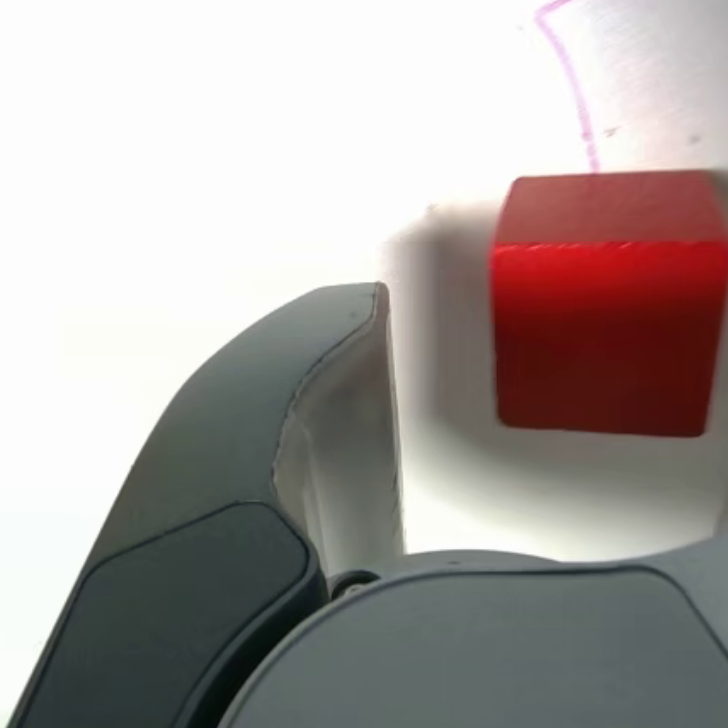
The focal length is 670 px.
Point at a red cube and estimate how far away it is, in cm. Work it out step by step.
Location: (611, 300)
Opposite edges: (492, 304), (727, 304)
Apparent size = 727 - 492 = 235 px
True size ≈ 3.8 cm
Distance from the camera = focal length · true size / apparent size = 670 · 3.8 / 235 = 10.8 cm
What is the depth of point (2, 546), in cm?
29.2
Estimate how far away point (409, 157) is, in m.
0.15
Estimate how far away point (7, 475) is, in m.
0.26
